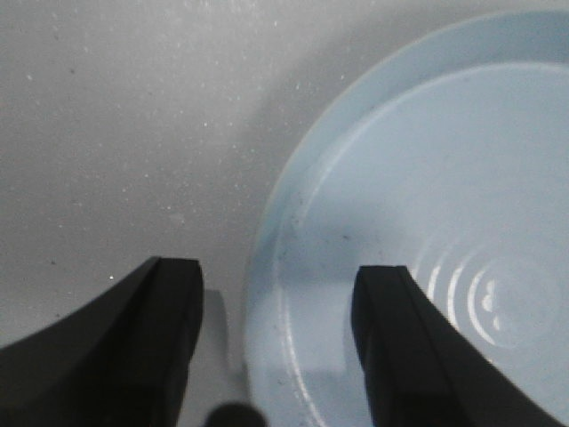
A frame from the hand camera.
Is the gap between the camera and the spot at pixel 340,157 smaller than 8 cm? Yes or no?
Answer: no
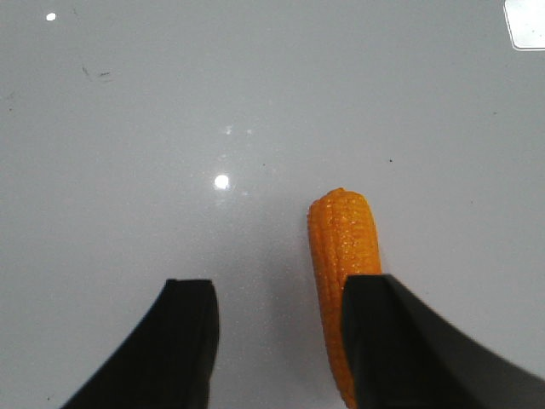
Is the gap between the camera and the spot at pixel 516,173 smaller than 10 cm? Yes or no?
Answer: no
